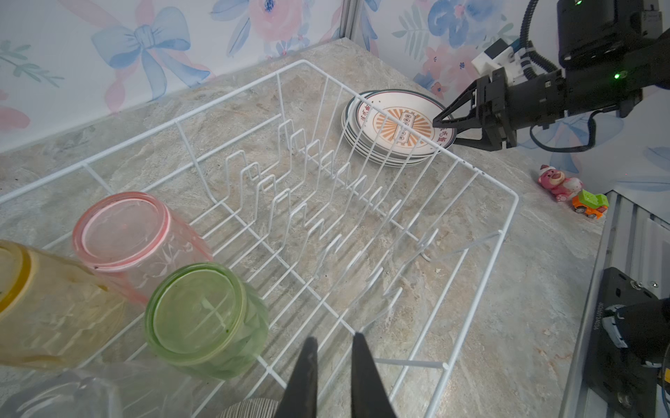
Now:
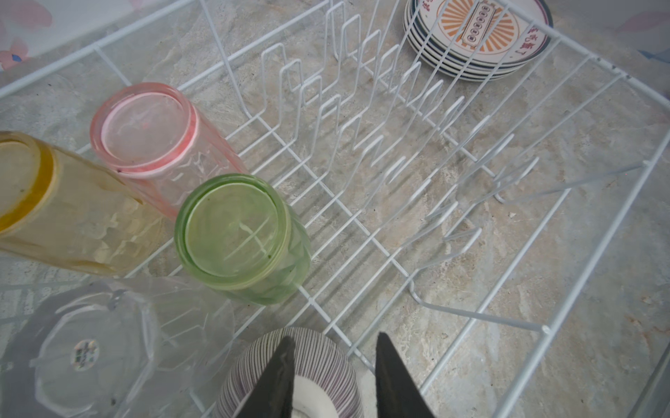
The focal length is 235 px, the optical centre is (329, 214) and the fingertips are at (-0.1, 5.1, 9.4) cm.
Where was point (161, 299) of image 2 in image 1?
[122, 383]
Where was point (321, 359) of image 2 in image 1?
out of view
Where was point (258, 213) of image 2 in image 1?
[219, 290]
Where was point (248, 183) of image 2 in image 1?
[211, 269]
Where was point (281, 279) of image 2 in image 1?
[238, 350]
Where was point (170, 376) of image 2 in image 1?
out of view
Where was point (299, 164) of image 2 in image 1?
[258, 241]
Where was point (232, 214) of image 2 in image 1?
[196, 294]
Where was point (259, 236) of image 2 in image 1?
[220, 312]
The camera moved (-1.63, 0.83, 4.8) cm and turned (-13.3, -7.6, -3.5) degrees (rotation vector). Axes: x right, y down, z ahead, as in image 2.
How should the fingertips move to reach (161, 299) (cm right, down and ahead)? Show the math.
Match in image 1: (122, 383)
Lens distortion: small
Corrected for the turn = (122, 383) rotated by (13.3, 7.6, 3.5) degrees = (184, 291)
Disparity in x = 184 - 161 = 23 px
Pixels from centre = 184 - 329 = -145 px
Depth = (focal length × move right - pixels from centre × move ahead) / disparity = (235 × (-1.63) - (-145) × 4.8) / 23 = (-383.05 - (-696)) / 23 = 312.95 / 23 = 13.6 cm
Right of the camera ≈ -9.8 cm
Down from the camera ≈ 4.6 cm
From the fingertips = (right, down, depth) - fingertips = (-9.8, 4.6, 13.6) - (-0.1, 5.1, 9.4) = (-9.7, -0.5, 4.2) cm
If I closed now, would that point be between the fingertips? no
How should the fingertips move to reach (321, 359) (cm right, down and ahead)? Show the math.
Match in image 1: out of view, so can't triangulate
Depth ≈ 16.3 cm
Right of the camera ≈ -0.6 cm
Down from the camera ≈ 9.4 cm
From the fingertips = (right, down, depth) - fingertips = (-0.6, 9.4, 16.3) - (-0.1, 5.1, 9.4) = (-0.5, 4.3, 6.9) cm
If I closed now, would that point be between the fingertips? no
